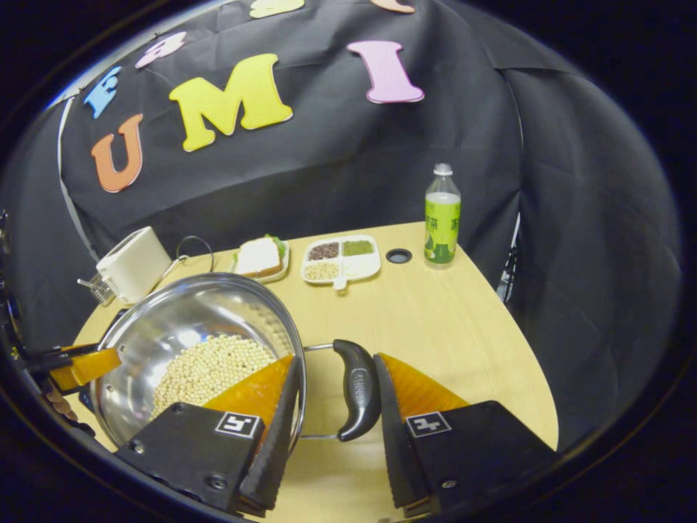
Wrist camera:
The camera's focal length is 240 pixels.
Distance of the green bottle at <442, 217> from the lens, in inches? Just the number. 14.6
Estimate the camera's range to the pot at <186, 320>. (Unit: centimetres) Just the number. 23.2
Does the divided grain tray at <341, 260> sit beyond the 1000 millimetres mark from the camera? Nope
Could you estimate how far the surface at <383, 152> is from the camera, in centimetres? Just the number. 60.9
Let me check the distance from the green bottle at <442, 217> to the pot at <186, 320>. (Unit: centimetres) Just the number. 42.0
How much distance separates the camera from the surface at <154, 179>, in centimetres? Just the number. 53.7
